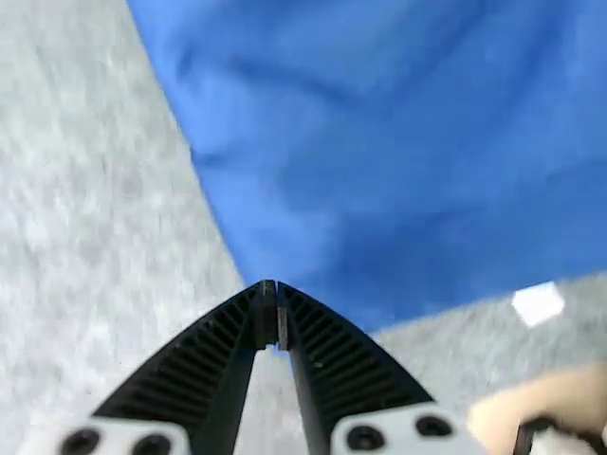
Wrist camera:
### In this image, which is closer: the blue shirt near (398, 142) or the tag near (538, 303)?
the blue shirt

